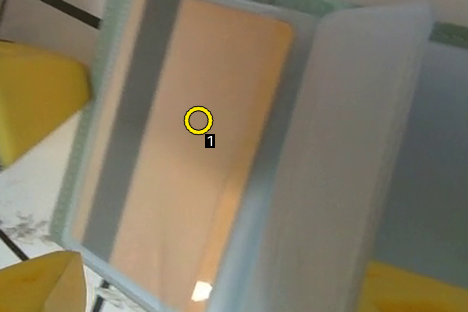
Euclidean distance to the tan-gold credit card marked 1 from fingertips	5.0 centimetres
